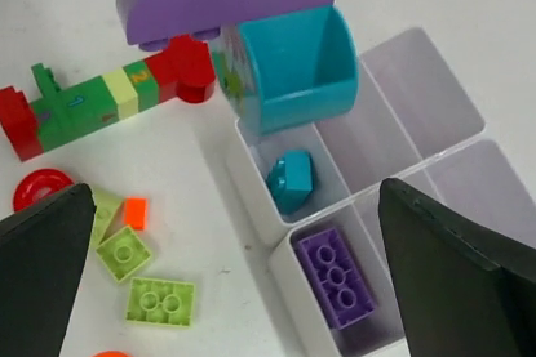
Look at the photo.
Q1. If arms enter from the left and right edges of the photo and the nearer arm always does the grasp, should the left arm take the lime green brick seen at (160, 303)?
A1. yes

Q2. After img = np.fliplr(img), which side of the lime green brick seen at (160, 303) is the long purple lego brick seen at (326, 259) on, right or left?
A2. left

